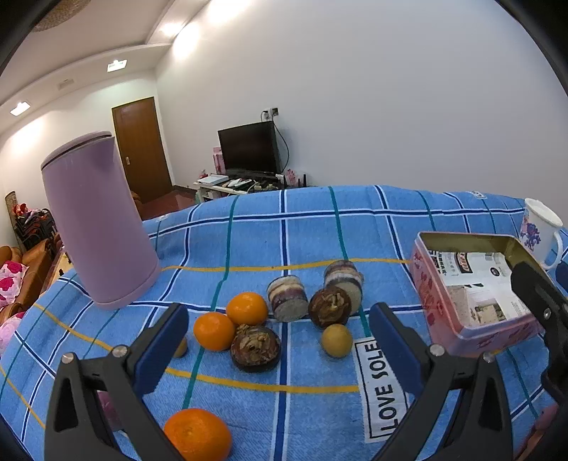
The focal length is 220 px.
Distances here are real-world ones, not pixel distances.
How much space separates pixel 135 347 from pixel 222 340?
0.380 feet

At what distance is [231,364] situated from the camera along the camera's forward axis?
166 mm

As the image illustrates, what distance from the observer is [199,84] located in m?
2.067

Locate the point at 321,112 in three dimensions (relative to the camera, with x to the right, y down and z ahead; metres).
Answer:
(0.304, -0.913, 1.304)

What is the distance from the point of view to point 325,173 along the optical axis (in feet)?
5.041

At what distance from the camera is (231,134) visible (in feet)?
6.024

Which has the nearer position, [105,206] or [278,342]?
[278,342]

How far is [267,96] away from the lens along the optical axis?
1.539 metres

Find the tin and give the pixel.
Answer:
(472,287)

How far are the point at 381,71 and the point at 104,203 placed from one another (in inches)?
56.39

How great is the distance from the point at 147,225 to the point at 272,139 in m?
1.426

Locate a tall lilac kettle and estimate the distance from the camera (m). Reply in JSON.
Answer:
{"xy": [96, 220], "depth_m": 0.194}

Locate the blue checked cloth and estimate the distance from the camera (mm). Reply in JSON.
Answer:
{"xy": [312, 234], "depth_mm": 297}

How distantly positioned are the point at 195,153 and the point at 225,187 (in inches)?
55.52

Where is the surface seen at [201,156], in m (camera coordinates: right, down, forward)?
(-1.079, -1.204, 2.742)

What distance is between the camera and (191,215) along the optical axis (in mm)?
346

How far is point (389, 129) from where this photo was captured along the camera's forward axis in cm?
104.6

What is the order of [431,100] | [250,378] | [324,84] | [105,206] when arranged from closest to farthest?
[250,378] → [105,206] → [431,100] → [324,84]

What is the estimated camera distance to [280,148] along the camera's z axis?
1.706m

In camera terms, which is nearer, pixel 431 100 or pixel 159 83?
pixel 431 100
